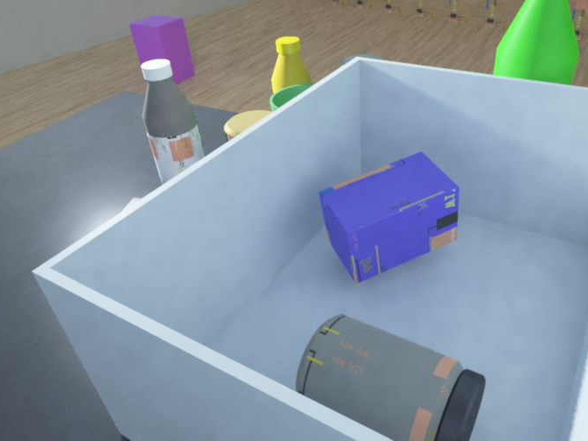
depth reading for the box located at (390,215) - 44 centimetres.
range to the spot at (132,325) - 26 centimetres.
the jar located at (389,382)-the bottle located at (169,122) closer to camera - The jar.
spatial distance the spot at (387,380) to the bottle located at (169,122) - 38 centimetres.
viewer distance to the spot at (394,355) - 33 centimetres.
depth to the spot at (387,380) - 32 centimetres.
